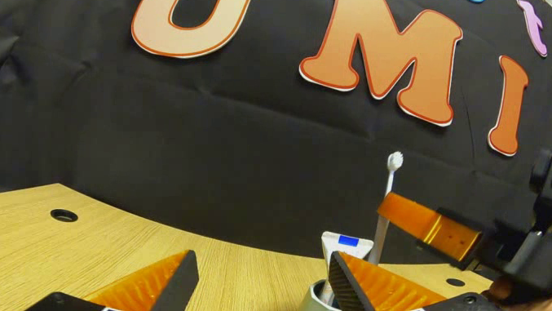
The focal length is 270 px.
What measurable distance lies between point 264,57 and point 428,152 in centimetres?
43.9

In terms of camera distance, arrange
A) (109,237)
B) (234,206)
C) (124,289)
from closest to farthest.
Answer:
(124,289), (109,237), (234,206)

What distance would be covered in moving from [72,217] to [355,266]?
1.690ft

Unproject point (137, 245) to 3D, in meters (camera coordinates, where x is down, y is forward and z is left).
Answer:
(0.190, 0.404, 0.250)

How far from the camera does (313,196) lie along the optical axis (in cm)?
54.2

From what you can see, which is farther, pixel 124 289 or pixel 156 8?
pixel 156 8

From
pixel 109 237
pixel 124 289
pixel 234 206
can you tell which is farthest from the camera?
pixel 234 206

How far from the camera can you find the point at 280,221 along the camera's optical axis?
0.55 meters

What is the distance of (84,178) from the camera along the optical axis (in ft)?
1.68

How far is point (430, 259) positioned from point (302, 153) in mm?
530

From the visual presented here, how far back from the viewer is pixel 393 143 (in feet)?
1.74

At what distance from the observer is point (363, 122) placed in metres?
0.52

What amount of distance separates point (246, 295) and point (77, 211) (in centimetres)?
39.3

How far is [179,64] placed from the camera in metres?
0.49

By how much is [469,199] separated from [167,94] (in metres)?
0.79

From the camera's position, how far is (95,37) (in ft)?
1.57

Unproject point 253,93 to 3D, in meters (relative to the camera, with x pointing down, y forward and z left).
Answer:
(-0.141, 0.506, 0.043)

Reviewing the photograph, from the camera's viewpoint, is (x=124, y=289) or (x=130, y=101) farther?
(x=130, y=101)

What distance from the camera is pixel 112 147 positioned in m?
0.51

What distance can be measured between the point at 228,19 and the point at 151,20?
0.19 m

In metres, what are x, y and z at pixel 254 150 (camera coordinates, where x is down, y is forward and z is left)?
(-0.011, 0.524, 0.043)

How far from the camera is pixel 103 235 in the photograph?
385 millimetres

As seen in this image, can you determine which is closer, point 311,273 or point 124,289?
point 124,289
